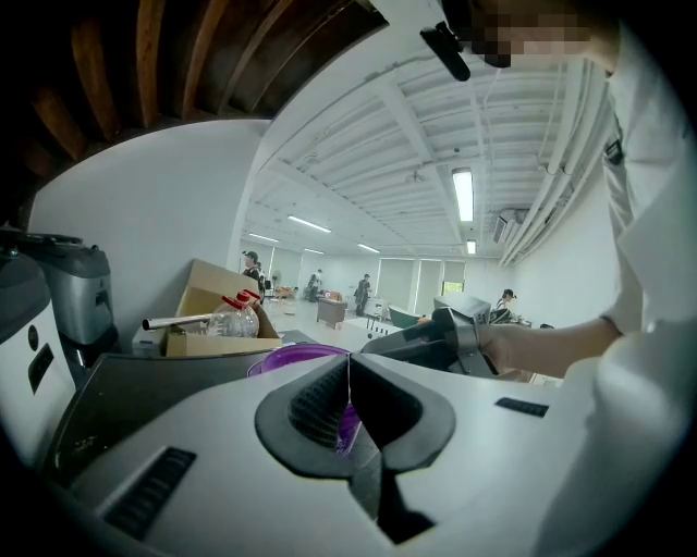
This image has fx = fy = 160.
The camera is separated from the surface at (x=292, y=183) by 2.29 meters.
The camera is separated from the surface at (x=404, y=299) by 4.12 meters.
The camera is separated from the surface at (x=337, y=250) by 4.94 meters.
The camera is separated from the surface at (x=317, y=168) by 2.07 meters.
